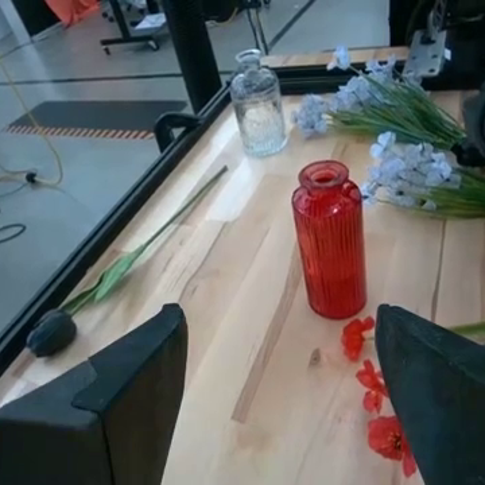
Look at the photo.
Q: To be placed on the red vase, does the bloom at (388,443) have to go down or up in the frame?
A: up
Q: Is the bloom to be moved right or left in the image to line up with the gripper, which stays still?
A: left
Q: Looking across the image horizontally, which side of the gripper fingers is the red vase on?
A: right
